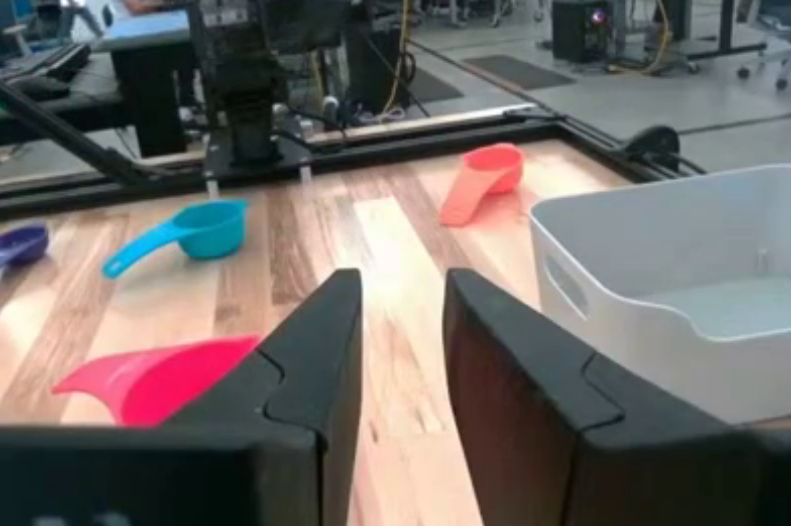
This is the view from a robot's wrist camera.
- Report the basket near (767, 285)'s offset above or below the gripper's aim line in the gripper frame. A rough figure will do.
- The gripper's vertical error to the basket near (767, 285), expressed in its own frame, is 16 cm down.
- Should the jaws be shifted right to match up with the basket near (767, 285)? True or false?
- true
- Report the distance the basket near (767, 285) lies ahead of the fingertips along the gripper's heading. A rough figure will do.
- The forward distance from the fingertips along the approach axis to the basket near (767, 285) is 29 cm.
